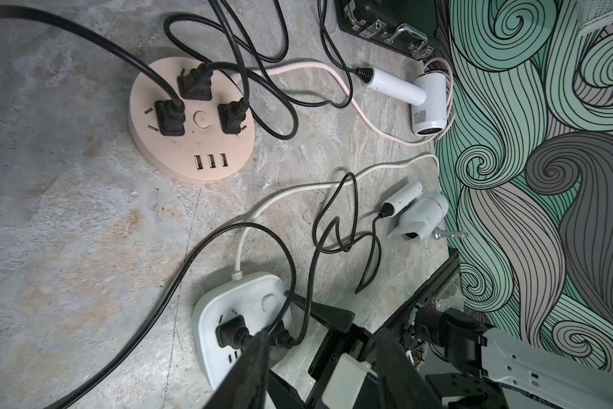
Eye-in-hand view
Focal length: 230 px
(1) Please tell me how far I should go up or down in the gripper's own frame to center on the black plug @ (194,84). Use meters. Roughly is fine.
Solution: 0.09 up
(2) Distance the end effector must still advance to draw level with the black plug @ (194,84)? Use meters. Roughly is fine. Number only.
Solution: 0.16
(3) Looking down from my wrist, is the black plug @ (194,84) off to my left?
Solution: Yes
